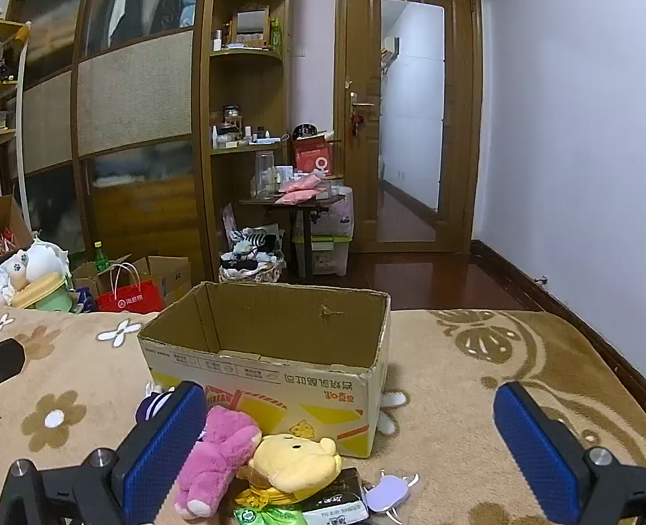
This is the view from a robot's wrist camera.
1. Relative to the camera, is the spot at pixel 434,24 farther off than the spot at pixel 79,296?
Yes
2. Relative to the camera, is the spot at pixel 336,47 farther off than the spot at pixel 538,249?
Yes
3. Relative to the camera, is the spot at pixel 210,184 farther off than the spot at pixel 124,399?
Yes
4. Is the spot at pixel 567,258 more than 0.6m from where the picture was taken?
Yes
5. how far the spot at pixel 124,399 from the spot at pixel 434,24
About 2.33m
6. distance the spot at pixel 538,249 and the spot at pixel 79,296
About 2.03m
